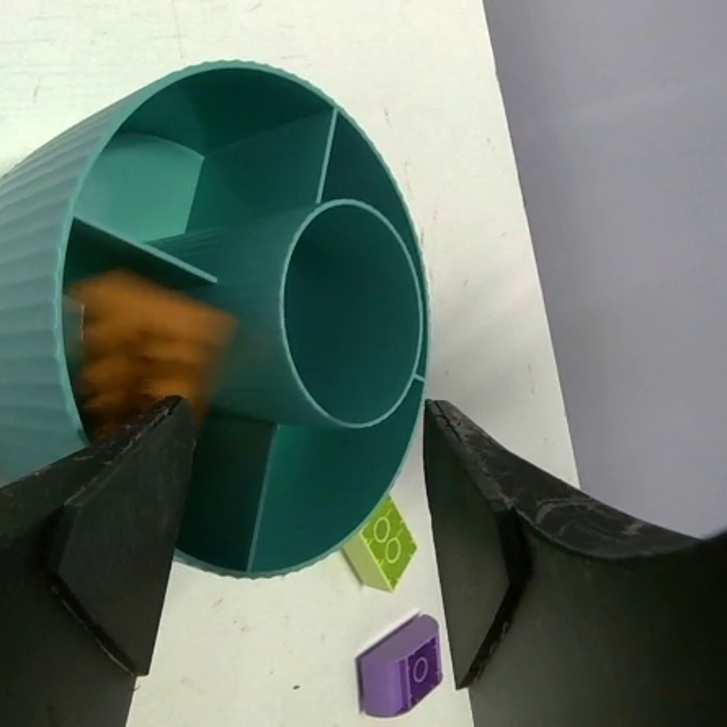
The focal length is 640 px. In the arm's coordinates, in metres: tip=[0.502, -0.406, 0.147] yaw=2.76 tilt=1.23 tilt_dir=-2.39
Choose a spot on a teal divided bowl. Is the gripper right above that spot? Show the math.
Teal divided bowl: pixel (223, 183)
Going straight down, the gripper lands at: (48, 418)
Gap right in the image: about 0.034 m
Gap up in the image: about 0.086 m
Image right, in the arm's axes = (cos(yaw), sin(yaw)) = (cos(2.76), sin(2.76)) = (-0.928, 0.372)
Image up, in the arm's axes = (-sin(yaw), cos(yaw)) = (-0.372, -0.928)
Move = gap right * image right + gap up * image up = 0.034 * (-0.928, 0.372) + 0.086 * (-0.372, -0.928) = (-0.064, -0.067) m
Target = tip + move = (0.502, -0.406) + (-0.064, -0.067) = (0.438, -0.473) m
Distance to move = sqrt((-0.064)^2 + (-0.067)^2) = 0.093 m
Lined up (within 0.02 m)? 0.093 >= 0.02, so no
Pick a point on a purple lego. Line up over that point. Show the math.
Purple lego: pixel (401, 669)
Going straight down, the gripper lands at: (48, 418)
Gap right in the image: about 0.199 m
Gap up in the image: about -0.133 m
Image right, in the arm's axes = (cos(yaw), sin(yaw)) = (cos(2.76), sin(2.76)) = (-0.928, 0.372)
Image up, in the arm's axes = (-sin(yaw), cos(yaw)) = (-0.372, -0.928)
Move = gap right * image right + gap up * image up = 0.199 * (-0.928, 0.372) + (-0.133) * (-0.372, -0.928) = (-0.135, 0.197) m
Target = tip + move = (0.502, -0.406) + (-0.135, 0.197) = (0.367, -0.209) m
Distance to move = sqrt((-0.135)^2 + 0.197^2) = 0.239 m
Already lined up (within 0.02 m)? 0.239 >= 0.02, so no
